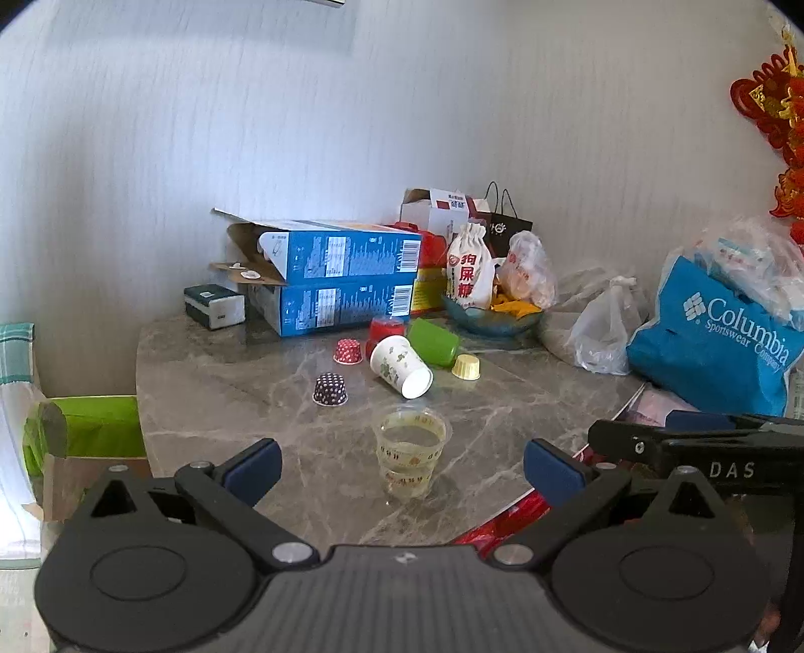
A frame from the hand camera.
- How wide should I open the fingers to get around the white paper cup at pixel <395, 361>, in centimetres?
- Approx. 5.8 cm.
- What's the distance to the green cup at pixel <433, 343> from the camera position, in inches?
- Approx. 24.2 in.
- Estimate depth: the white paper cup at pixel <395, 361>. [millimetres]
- Approx. 520 mm.
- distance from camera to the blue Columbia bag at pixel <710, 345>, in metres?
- Approx. 0.518 m.
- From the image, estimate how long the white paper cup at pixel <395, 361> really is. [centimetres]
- Approx. 9.6 cm.
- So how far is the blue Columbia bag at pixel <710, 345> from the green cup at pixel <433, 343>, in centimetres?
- Approx. 52.6 cm.
